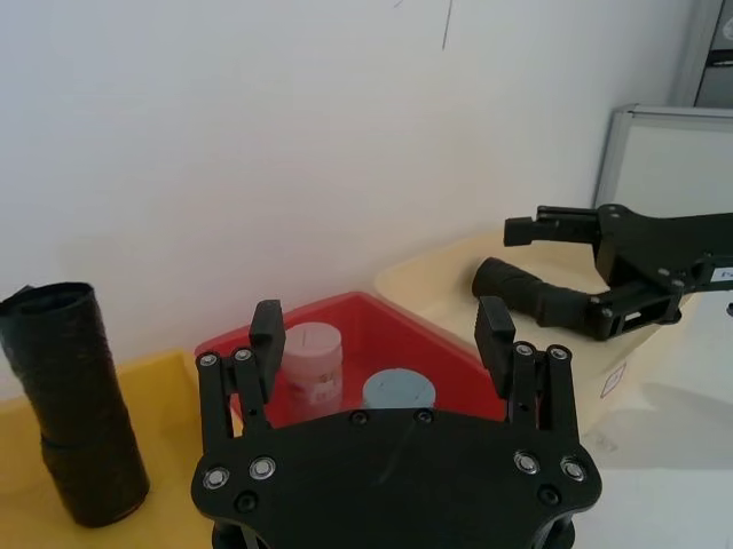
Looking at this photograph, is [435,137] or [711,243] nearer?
[711,243]

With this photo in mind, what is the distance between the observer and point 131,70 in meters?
0.329

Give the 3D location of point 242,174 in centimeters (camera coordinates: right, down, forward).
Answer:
(-11.3, -9.2, 41.4)

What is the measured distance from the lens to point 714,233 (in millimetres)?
249

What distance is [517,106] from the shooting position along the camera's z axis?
61.6 cm

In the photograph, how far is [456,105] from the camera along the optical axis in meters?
0.545

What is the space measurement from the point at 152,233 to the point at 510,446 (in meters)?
0.352

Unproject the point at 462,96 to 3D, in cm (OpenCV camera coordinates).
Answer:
(11.8, -21.6, 54.5)

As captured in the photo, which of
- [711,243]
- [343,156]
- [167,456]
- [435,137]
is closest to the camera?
[711,243]

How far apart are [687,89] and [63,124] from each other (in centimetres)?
103.3

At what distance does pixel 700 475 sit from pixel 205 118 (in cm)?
50.3

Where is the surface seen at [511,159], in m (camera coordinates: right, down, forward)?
(0.212, -0.167, 0.652)

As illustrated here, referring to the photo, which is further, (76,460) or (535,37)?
(535,37)

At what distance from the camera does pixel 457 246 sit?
0.591 metres

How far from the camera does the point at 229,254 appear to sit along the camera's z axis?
1.415ft

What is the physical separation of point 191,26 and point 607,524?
1.566ft

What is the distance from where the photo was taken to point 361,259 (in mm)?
543

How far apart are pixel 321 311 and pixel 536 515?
35.9 centimetres

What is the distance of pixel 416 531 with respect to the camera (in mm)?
94

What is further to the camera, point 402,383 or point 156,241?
point 156,241

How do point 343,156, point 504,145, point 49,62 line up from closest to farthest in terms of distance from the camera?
point 49,62
point 343,156
point 504,145

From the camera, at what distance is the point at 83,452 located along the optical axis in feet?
0.861

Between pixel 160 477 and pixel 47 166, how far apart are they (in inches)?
9.43
